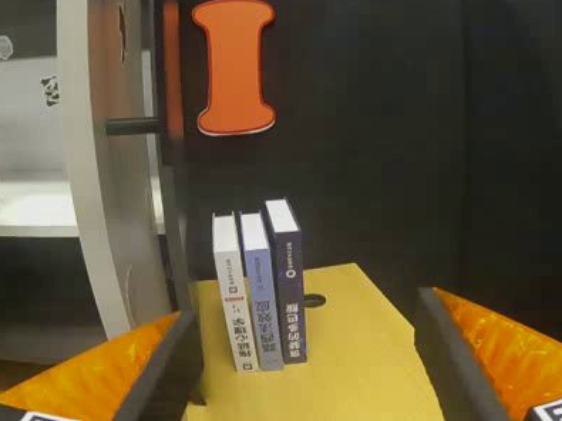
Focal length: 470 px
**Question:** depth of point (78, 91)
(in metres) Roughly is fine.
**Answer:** 0.17 m.

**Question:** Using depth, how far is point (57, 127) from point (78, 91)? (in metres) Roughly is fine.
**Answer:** 0.53 m.

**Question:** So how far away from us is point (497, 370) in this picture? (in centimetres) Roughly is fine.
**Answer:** 10 cm.

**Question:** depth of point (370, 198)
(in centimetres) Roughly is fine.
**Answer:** 95 cm.

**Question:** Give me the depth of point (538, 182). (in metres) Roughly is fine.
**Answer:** 0.83 m.

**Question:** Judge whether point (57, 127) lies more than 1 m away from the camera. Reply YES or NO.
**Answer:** NO.

